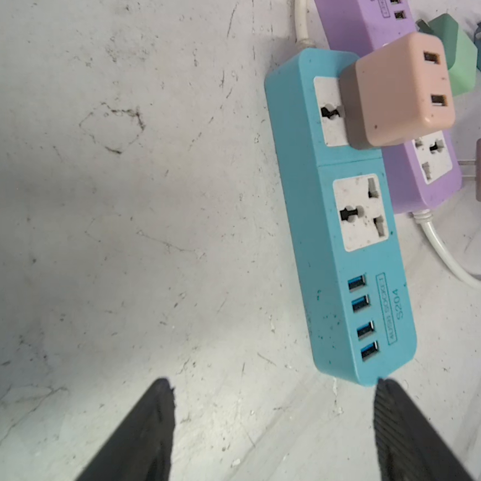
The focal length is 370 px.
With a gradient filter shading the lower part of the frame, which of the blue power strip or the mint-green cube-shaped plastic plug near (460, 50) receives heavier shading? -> the blue power strip
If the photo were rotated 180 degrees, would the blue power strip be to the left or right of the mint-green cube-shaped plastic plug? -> right
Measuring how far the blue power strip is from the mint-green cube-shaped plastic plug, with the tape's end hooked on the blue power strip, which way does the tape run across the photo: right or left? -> right
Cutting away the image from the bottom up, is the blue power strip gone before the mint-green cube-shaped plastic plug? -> yes
